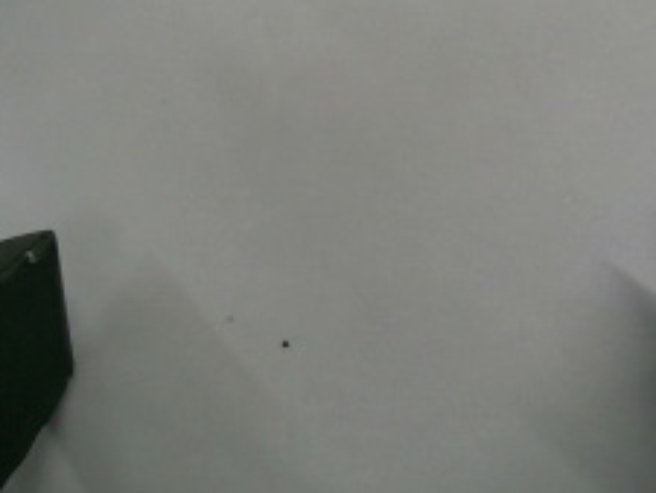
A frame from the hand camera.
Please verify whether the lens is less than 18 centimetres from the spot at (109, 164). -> yes
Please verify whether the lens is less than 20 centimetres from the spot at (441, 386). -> yes
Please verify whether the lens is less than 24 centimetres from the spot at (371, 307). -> yes
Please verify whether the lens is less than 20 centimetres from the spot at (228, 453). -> yes
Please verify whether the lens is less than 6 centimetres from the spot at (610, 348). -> no
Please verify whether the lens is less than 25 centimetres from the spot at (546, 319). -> yes
